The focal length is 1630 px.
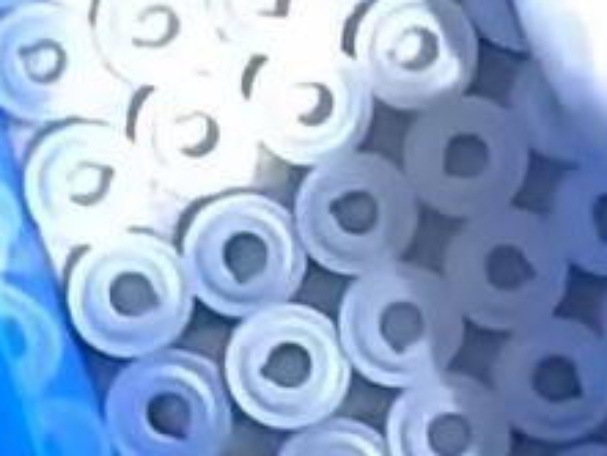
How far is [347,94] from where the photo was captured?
613 millimetres

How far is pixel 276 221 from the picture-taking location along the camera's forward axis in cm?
61.0

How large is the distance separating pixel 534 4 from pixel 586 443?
0.18m

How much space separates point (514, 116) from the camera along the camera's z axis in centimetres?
60.6

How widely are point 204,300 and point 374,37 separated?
11.8 centimetres

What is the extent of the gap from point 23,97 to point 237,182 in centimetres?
8.7

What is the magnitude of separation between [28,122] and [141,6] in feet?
0.20

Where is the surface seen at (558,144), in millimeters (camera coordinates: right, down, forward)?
(96, -31, 605)

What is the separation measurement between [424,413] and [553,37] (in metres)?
0.17

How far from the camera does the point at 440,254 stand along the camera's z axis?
23.94 inches

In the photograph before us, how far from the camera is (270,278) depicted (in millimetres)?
606

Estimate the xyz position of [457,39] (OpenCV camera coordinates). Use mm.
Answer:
(58, -71, 608)

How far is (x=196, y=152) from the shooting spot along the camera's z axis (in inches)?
24.29

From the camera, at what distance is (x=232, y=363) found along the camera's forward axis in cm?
60.0

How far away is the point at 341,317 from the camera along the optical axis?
606 millimetres

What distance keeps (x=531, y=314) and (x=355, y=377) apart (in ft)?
0.23

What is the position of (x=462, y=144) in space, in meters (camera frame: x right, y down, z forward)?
(0.060, -0.031, 0.609)

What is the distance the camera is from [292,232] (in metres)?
0.61
